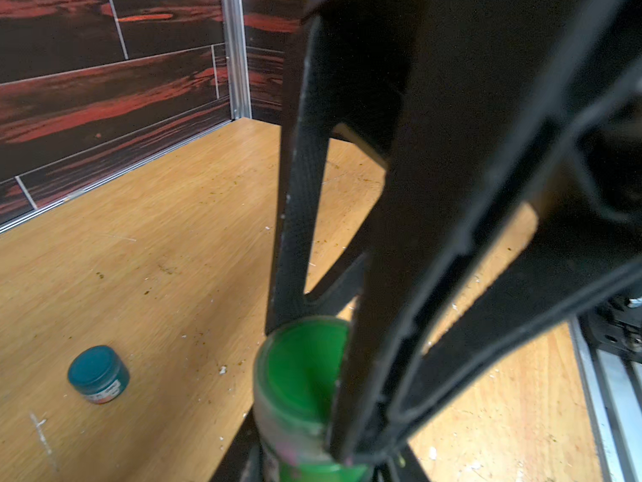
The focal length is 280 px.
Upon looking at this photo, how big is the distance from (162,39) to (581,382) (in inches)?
30.38

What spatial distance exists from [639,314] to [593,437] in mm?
160

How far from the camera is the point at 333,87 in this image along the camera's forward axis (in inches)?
2.85

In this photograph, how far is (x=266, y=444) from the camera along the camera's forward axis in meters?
0.068

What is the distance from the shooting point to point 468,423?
9.72 inches

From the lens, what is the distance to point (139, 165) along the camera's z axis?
0.548 m

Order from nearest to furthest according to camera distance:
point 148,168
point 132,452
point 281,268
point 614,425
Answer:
point 281,268 → point 132,452 → point 614,425 → point 148,168

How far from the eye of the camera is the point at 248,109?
2.488 ft

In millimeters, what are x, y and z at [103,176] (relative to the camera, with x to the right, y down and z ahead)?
(-396, -109, 507)

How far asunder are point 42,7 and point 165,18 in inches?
7.84

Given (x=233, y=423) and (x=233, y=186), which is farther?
(x=233, y=186)

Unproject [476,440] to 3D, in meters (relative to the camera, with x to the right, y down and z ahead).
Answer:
(0.128, 0.155, 0.237)

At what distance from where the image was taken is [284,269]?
0.085 m

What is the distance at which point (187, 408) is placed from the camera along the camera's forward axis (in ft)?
0.769

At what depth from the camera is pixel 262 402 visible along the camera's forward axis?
65 mm

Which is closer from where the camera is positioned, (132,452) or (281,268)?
(281,268)

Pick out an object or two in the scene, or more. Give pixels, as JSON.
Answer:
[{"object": "paint jar", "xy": [314, 476]}]

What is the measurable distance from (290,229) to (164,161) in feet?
1.861
